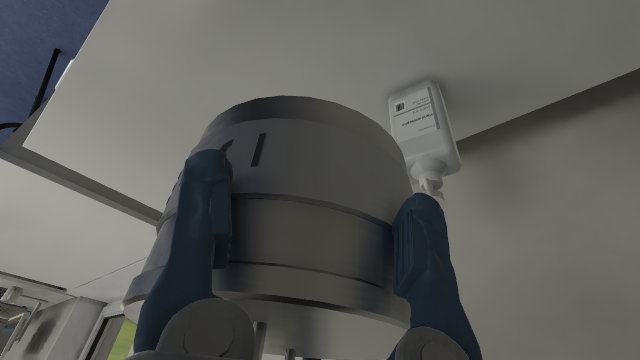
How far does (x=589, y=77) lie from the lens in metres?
0.530

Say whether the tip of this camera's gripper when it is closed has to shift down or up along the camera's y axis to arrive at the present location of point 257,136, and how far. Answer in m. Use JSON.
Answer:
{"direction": "up", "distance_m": 0.025}

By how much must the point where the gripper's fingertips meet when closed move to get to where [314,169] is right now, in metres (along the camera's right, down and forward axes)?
(-0.001, -0.010, 0.000)

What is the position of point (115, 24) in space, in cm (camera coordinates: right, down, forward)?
(-35.5, -27.0, 51.9)

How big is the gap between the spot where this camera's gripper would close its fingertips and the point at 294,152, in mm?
20

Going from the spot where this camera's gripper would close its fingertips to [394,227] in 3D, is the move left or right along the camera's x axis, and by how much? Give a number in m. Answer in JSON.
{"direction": "right", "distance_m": 0.032}

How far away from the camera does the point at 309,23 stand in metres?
0.493

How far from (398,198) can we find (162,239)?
0.105 m

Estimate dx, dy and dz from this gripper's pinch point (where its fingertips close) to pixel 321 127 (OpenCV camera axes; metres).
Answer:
(0.002, -0.030, 0.015)

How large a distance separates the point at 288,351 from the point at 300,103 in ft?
0.459

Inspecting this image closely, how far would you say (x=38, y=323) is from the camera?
248.2 cm

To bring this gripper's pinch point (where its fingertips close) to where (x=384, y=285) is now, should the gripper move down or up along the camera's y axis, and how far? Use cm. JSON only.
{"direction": "down", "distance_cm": 3.3}

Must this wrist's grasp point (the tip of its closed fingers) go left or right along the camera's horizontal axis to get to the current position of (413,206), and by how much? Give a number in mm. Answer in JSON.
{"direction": "right", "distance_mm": 37}

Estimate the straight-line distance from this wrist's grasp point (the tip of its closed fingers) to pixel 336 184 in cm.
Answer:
0.9

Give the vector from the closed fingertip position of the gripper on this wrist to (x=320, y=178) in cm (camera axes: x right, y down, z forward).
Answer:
(0.1, -0.6, -0.2)

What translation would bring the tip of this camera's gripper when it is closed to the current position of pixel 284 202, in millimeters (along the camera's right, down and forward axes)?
(-13, 3, -9)

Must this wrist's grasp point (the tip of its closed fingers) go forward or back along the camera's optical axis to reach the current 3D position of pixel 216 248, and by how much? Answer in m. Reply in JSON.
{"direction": "back", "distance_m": 0.038}

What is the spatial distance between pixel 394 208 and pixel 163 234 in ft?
0.331

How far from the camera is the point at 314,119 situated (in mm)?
143

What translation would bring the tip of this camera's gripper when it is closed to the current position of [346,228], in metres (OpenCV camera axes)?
(0.011, 0.013, -0.009)
